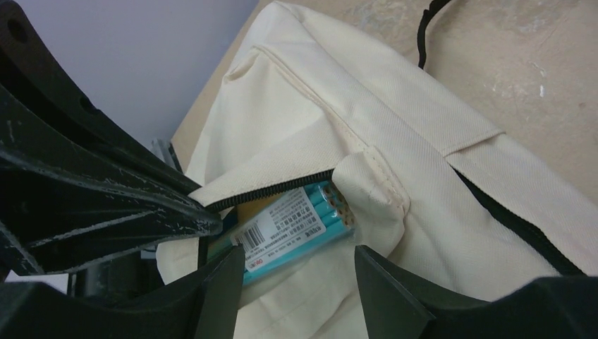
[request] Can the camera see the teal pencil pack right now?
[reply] Yep
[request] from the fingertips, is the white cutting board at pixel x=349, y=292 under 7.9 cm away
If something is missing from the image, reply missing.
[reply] missing
